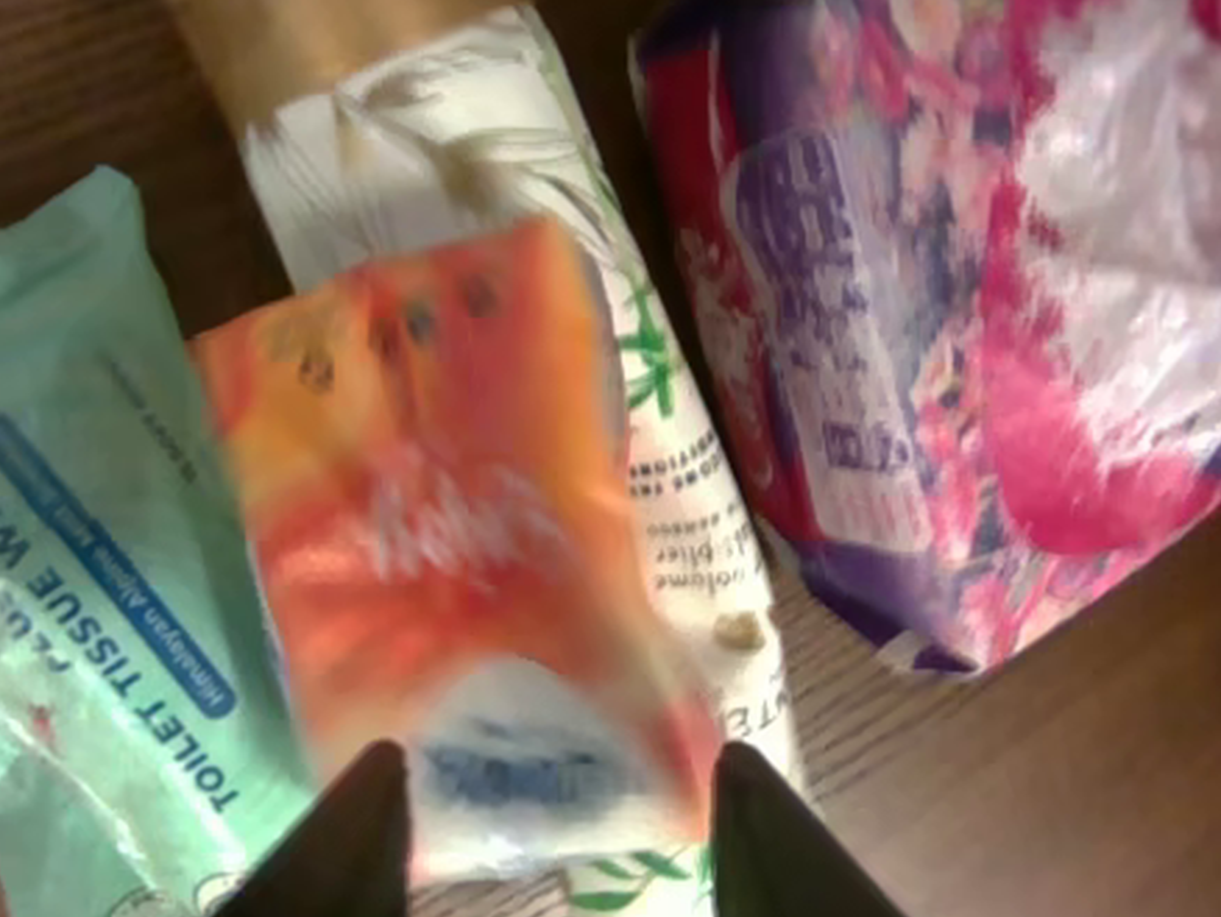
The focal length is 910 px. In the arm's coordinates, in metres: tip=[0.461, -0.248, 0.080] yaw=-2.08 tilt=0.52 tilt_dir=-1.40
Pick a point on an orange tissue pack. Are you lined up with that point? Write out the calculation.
Orange tissue pack: pixel (411, 388)
Where the gripper would land: (514, 756)
Gap right in the picture: about -0.010 m
Gap up in the picture: about 0.042 m
Picture right, in the arm's axes = (cos(yaw), sin(yaw)) = (cos(-2.08), sin(-2.08)) = (-0.487, -0.873)
Picture up, in the arm's axes = (-sin(yaw), cos(yaw)) = (0.873, -0.487)
Move = gap right * picture right + gap up * picture up = -0.010 * (-0.487, -0.873) + 0.042 * (0.873, -0.487) = (0.042, -0.012) m
Goal = tip + move = (0.461, -0.248) + (0.042, -0.012) = (0.503, -0.260) m
Distance to move = sqrt(0.042^2 + (-0.012)^2) = 0.044 m
Lined up (within 0.02 m)? 0.044 >= 0.02, so no
